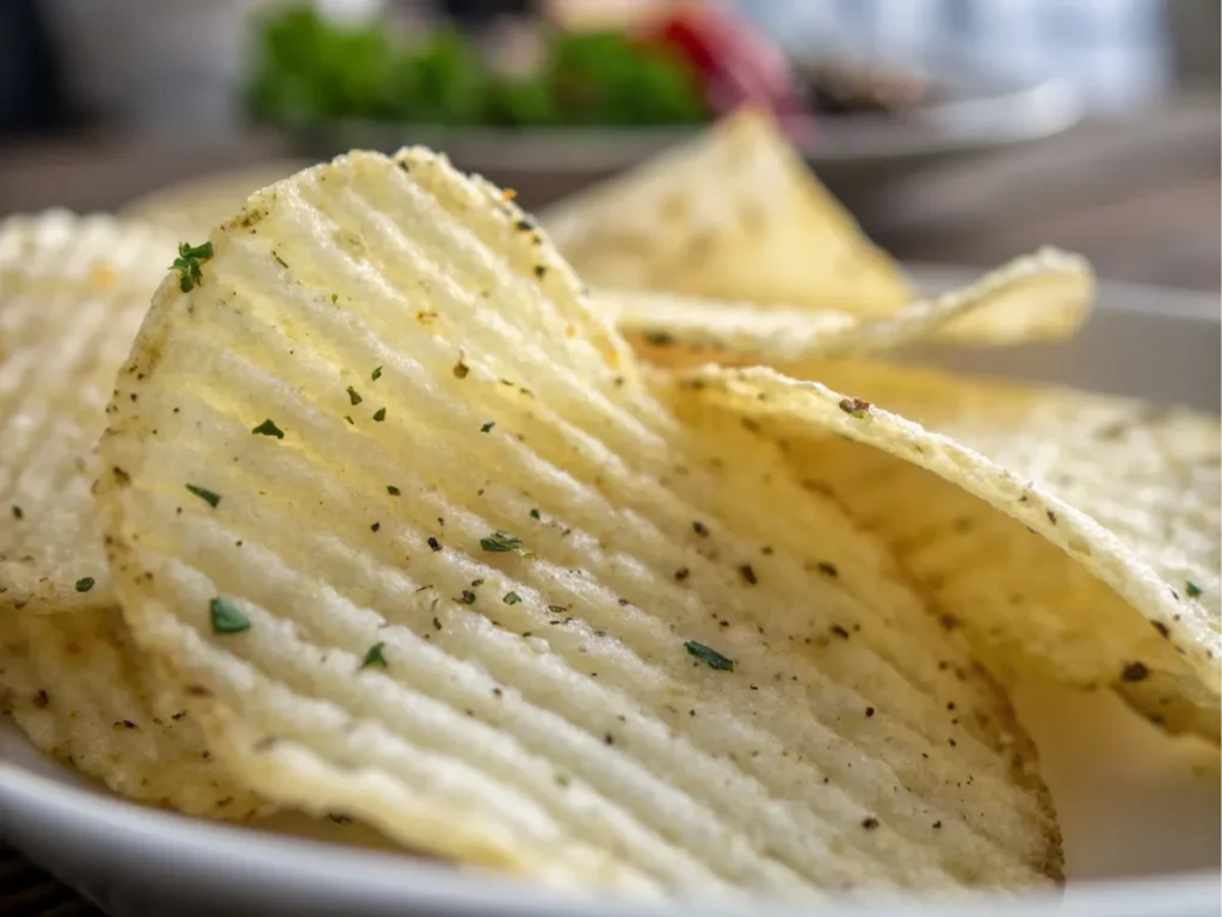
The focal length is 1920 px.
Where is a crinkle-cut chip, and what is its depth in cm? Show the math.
Position in the image: (524, 574)
Endpoints: (143, 333), (1037, 882)
Apparent size = √((1037 − 143)² + (882 − 333)²) = 1049 px
Real size ≈ 5.8 cm
Distance = focal length × real size / apparent size = 1920 × 5.8 / 1049 = 10.6 cm
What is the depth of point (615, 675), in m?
0.10
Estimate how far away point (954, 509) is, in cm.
12.8
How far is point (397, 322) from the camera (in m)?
0.11
